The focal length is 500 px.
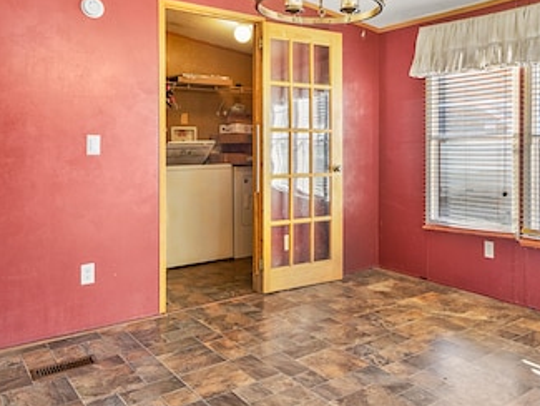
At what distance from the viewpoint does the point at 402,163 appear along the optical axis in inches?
180

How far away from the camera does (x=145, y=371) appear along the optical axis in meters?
2.84

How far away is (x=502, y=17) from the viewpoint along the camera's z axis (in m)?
3.49

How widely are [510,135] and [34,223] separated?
11.0 feet

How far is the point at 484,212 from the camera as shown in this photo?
3.94 metres

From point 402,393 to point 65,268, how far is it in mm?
2162

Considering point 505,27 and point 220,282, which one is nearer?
point 505,27

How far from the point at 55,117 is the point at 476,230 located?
10.5 feet

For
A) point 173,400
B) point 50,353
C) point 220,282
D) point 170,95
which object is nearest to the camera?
point 173,400

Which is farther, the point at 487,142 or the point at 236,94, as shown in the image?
the point at 236,94

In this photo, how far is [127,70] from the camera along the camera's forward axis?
342cm

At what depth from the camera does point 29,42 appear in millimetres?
3063

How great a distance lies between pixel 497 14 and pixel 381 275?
8.11ft

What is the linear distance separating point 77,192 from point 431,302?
2.66 m

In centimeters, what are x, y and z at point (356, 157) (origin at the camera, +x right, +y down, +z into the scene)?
(83, -44, 465)

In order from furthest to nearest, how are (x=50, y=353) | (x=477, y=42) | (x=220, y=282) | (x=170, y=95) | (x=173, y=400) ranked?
1. (x=170, y=95)
2. (x=220, y=282)
3. (x=477, y=42)
4. (x=50, y=353)
5. (x=173, y=400)

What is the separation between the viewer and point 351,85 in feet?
15.0

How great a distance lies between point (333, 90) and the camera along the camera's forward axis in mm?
4312

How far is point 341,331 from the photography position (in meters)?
3.31

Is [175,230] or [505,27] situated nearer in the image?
[505,27]

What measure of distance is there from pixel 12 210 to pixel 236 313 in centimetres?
160

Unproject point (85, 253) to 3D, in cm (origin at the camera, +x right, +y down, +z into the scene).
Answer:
(-117, 31, 339)

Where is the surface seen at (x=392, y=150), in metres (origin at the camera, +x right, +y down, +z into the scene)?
(1.18, -0.51, 4.66)
